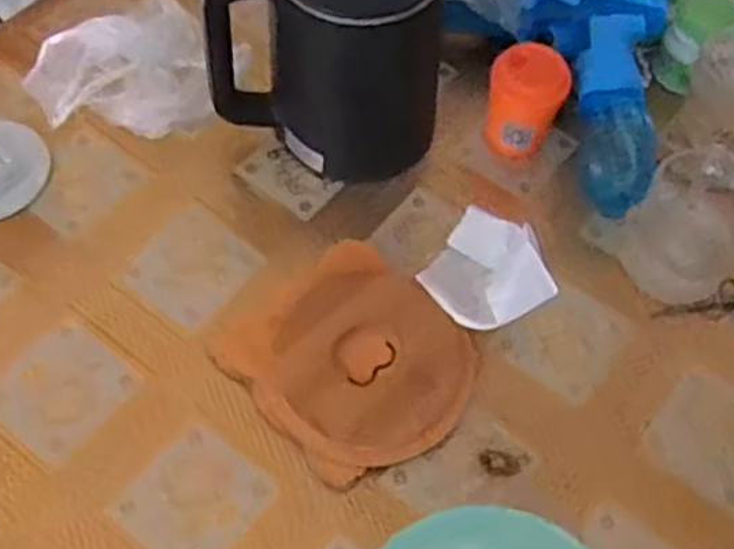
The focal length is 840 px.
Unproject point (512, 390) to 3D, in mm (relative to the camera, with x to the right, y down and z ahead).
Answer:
(101, 80, 579)

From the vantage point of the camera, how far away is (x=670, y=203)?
2.051 feet

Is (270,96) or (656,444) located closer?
(656,444)

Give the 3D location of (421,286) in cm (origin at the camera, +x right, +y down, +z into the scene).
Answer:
(3.9, 0.9, 60.0)

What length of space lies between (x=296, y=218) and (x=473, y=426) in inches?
8.29

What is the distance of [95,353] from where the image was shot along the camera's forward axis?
589 millimetres

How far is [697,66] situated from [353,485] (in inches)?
16.39

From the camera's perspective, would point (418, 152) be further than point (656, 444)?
Yes

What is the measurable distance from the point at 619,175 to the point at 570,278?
3.38 inches

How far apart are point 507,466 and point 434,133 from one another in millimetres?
284

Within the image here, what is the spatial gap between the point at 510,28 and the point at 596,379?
0.290 metres

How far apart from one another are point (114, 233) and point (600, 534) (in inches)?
16.08

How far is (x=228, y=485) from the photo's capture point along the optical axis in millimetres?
541

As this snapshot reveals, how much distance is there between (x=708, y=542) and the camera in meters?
0.526

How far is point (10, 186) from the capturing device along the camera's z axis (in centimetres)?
64.7

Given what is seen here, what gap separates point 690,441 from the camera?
1.843ft

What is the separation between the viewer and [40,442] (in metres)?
0.554

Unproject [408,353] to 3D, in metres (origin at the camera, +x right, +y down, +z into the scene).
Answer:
(0.029, 0.054, 0.577)

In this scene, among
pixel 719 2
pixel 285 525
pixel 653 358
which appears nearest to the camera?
pixel 285 525

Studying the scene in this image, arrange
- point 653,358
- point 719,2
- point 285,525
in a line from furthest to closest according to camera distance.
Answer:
point 719,2, point 653,358, point 285,525

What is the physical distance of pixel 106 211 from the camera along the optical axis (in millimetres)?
653

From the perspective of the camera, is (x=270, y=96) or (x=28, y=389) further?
(x=270, y=96)

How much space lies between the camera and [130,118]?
2.151 ft
